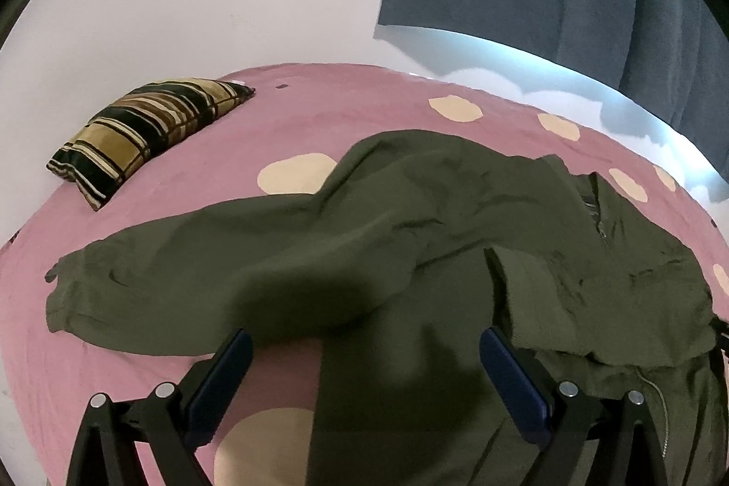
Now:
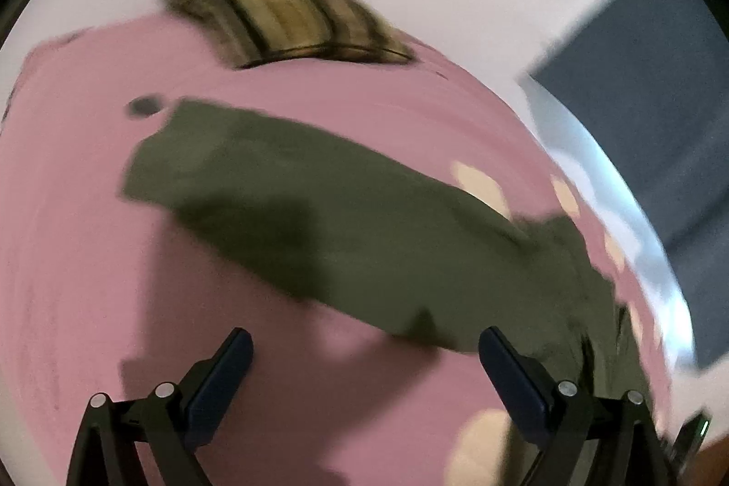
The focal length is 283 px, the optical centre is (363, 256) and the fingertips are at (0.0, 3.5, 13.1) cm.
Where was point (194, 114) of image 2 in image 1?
[65, 265]
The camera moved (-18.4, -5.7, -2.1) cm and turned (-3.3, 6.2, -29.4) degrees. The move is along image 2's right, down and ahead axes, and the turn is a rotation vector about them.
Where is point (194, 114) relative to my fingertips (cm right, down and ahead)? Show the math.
Match in image 1: (65, 265)
Lens distortion: too large to triangulate
Depth ~ 15.7 cm
Right of the camera ~ -12.0 cm
Down from the camera ~ -10.2 cm
Offset = (right, down, depth) - fingertips = (-12.0, -10.2, 15.7) - (0.0, 3.5, 13.1) = (-12.0, -13.7, 2.6) cm
Between the fingers? no
